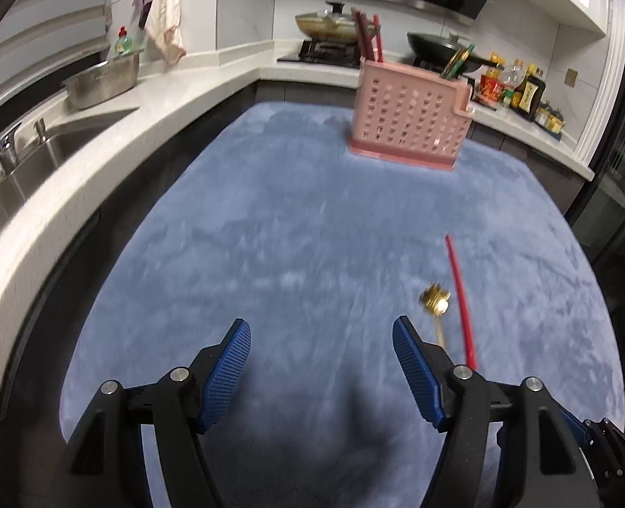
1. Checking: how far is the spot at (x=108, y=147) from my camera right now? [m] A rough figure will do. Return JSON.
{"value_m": 0.25}
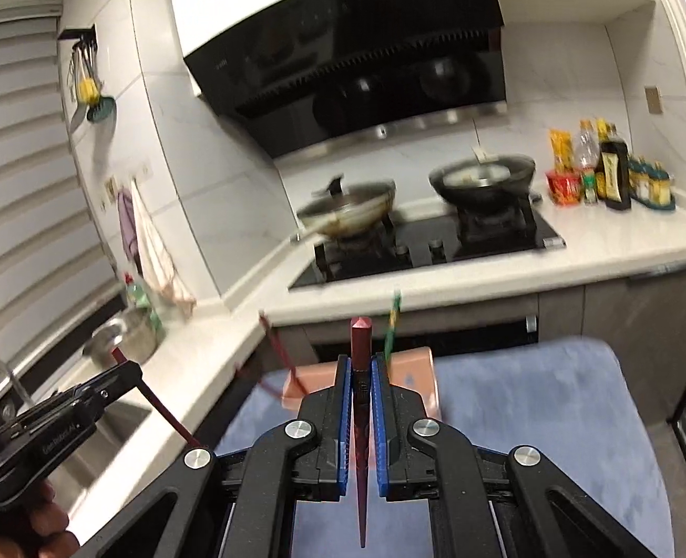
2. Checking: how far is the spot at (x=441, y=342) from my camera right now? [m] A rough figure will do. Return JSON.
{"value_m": 0.77}
